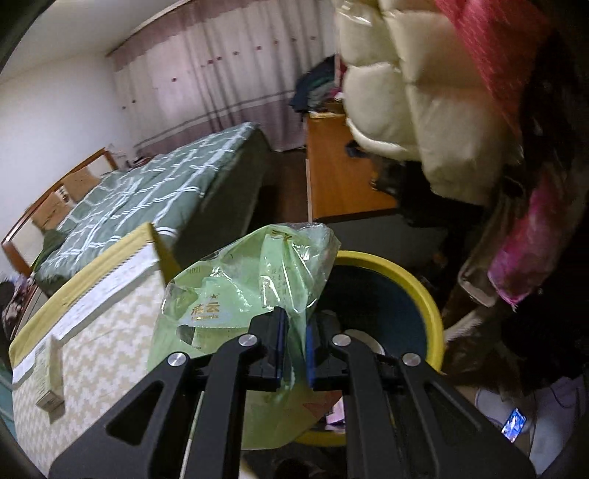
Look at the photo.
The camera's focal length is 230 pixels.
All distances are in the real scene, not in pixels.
1. Find the distance between the spot at pixel (x=307, y=73) and the spot at pixel (x=307, y=246).
266.1 centimeters.
2. Find the distance between the spot at pixel (x=172, y=308) and the spot at pixel (x=388, y=300).
25.6 centimeters.
3. Find the distance between the spot at pixel (x=399, y=143) and the spot at pixel (x=132, y=333).
39.8 centimeters.
